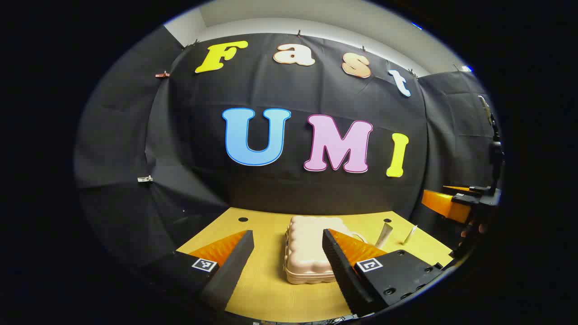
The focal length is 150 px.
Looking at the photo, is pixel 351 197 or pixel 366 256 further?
pixel 351 197

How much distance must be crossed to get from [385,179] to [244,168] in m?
0.824

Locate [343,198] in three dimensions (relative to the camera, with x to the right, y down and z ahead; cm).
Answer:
(31.8, 22.3, 77.2)

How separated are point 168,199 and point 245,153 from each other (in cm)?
58.0

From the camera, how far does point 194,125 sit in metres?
0.678

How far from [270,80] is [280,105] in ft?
0.686

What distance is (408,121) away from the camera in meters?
0.698

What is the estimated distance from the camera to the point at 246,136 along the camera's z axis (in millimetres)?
689

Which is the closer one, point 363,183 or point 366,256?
point 366,256

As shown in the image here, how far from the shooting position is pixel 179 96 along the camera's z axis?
25.33 inches

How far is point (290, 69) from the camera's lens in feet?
2.250

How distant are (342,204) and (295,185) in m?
0.314

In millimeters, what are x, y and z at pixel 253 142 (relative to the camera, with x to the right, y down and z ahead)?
(-173, -124, 692)

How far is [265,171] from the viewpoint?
2.402 feet

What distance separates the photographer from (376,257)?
2.54 inches

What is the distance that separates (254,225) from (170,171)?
0.617 m

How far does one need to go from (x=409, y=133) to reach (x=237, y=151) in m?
1.080

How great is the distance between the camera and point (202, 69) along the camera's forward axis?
62.8cm

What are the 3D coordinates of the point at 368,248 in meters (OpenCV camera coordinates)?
(0.069, 0.081, 0.090)

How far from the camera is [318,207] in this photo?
790mm
